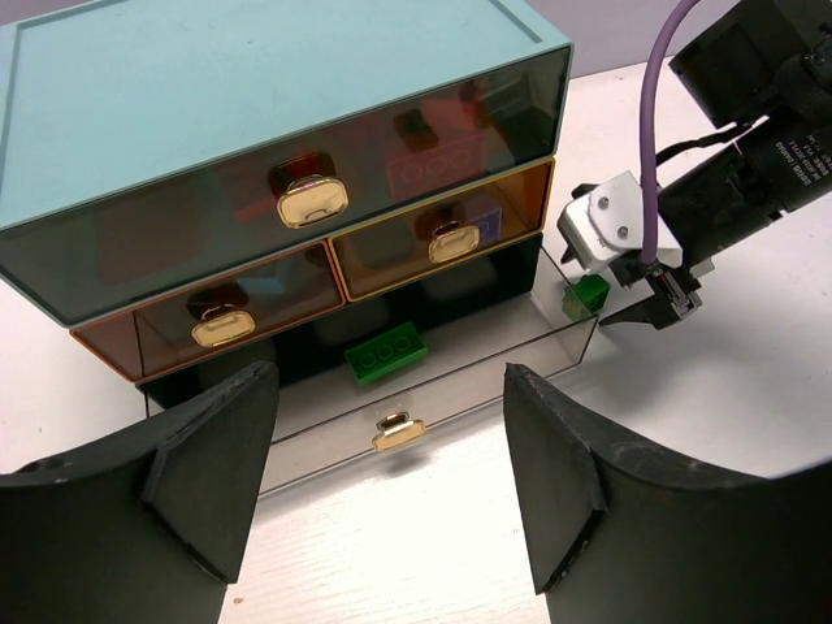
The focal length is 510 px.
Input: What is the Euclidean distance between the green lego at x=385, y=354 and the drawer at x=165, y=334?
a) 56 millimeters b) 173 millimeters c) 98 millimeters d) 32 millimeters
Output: b
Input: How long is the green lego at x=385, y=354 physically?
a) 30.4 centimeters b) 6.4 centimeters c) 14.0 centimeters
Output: b
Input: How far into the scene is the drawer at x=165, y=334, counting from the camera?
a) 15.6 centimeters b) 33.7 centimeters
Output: b
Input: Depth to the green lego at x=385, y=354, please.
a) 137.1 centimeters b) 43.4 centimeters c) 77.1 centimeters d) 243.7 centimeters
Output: b
